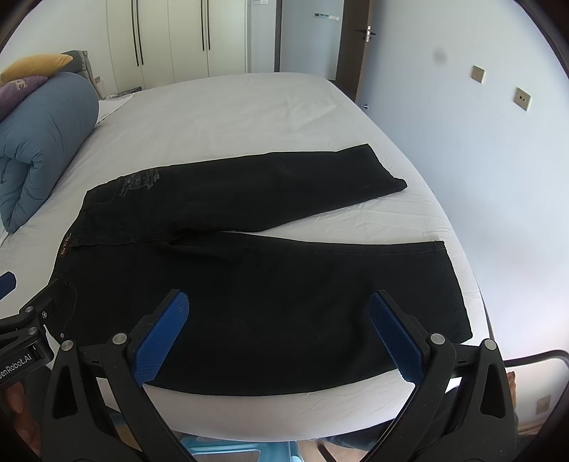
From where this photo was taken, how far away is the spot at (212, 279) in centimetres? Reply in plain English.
The spot at (212, 279) is at a depth of 32.8 cm.

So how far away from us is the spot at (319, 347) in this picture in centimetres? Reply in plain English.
From the viewpoint of this photo, the spot at (319, 347) is 27.9 cm away.

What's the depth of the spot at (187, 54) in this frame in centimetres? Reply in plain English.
From the viewpoint of this photo, the spot at (187, 54) is 182.4 cm away.

